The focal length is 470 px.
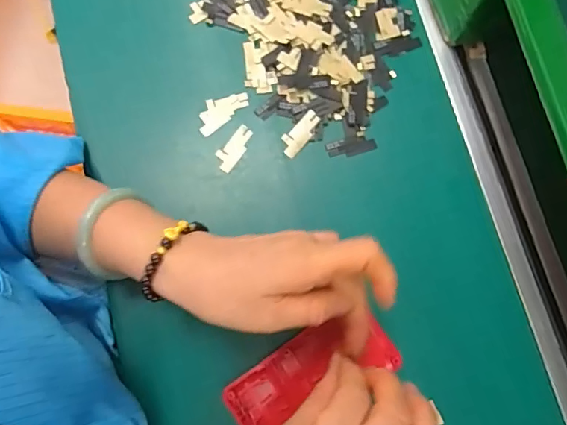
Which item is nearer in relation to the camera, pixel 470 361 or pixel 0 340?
pixel 0 340

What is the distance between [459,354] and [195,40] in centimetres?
46.2

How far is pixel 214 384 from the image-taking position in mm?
369

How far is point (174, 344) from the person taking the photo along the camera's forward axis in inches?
14.47

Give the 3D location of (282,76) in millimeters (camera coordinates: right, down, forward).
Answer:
(-1, -111, 388)

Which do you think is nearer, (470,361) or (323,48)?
(323,48)

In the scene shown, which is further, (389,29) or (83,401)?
(389,29)

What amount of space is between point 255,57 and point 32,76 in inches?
43.06

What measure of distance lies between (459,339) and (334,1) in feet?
1.350

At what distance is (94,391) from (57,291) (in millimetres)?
87

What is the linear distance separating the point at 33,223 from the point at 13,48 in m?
1.088

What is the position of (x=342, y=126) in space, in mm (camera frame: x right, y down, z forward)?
(48, -70, 385)

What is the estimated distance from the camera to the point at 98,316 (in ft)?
1.178

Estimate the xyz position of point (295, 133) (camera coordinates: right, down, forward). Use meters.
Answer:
(0.010, -0.064, 0.383)

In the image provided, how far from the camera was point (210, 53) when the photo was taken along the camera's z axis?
1.305ft

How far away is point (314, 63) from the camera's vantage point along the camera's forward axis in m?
0.387

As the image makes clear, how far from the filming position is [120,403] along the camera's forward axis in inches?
11.20

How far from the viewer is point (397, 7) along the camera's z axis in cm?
40.3

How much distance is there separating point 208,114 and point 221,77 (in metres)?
0.033

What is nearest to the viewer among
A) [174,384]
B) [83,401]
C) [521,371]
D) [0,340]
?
[0,340]

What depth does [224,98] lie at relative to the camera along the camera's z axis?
38.9 centimetres

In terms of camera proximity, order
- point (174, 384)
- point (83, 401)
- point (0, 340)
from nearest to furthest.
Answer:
1. point (0, 340)
2. point (83, 401)
3. point (174, 384)

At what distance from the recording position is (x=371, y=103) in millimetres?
388
